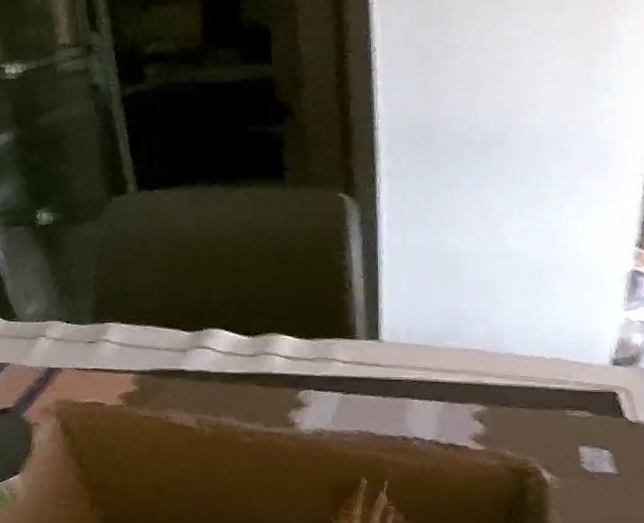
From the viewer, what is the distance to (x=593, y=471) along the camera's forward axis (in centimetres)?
38.7

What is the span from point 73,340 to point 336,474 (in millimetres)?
498

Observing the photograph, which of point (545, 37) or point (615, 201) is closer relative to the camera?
point (545, 37)

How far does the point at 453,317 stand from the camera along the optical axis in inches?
54.58

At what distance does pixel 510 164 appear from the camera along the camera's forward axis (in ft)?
3.929

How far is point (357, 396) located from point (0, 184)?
68.36 inches

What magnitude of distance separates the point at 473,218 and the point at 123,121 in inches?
39.17

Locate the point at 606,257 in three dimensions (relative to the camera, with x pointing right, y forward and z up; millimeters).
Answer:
(660, 1222, 38)

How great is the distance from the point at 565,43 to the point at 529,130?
213mm

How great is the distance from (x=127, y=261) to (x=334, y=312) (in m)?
0.293

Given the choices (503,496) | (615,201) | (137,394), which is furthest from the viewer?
(615,201)

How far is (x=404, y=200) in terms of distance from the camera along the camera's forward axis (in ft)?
4.261

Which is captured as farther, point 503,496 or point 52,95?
point 52,95

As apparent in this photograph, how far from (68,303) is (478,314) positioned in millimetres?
1379

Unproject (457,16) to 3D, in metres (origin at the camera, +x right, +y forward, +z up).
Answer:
(0.274, 1.097, 0.527)

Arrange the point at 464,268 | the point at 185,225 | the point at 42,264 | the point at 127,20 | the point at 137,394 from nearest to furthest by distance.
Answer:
1. the point at 137,394
2. the point at 185,225
3. the point at 464,268
4. the point at 127,20
5. the point at 42,264

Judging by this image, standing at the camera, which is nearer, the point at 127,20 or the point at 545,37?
the point at 545,37

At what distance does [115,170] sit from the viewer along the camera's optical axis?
158.2cm

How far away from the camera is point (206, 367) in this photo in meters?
0.552

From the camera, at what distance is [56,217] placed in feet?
5.697

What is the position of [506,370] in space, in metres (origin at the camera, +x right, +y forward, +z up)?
(0.177, 0.517, -0.099)

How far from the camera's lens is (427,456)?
0.216 meters

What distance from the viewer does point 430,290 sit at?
1374 millimetres
